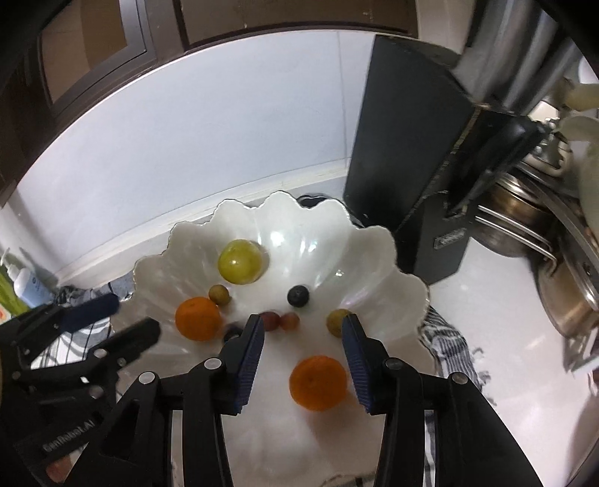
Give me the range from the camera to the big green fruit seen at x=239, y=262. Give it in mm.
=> About 223 mm from the camera.
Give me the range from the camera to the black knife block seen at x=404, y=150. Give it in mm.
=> About 143 mm from the camera.
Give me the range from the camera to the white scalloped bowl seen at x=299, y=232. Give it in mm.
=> About 245 mm from the camera.
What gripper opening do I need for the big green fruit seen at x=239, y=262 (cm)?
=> The big green fruit seen at x=239, y=262: about 4.6 cm.
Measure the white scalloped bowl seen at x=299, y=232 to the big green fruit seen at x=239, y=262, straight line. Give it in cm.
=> Around 7.0 cm, point to point.
